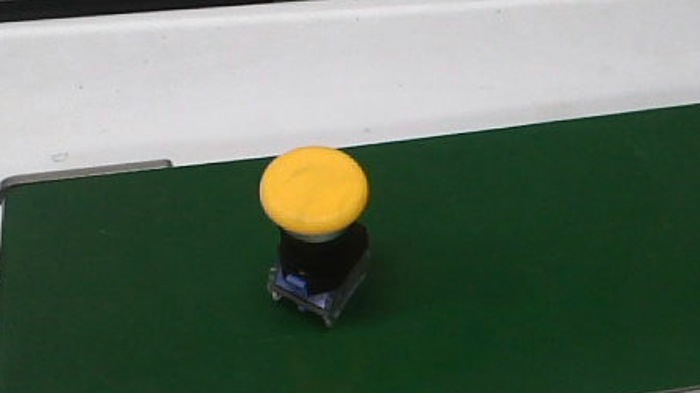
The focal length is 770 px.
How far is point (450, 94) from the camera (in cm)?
48.1
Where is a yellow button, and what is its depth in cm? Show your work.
Pixel: (312, 190)
Opposite edges: (260, 191), (368, 191)
Size in the image = 368 − 260 = 108 px
Real size ≈ 3.7 cm
Distance from the camera = focal length × real size / size in the image = 770 × 3.7 / 108 = 26.4 cm
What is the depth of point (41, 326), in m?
0.320
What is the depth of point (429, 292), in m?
0.335
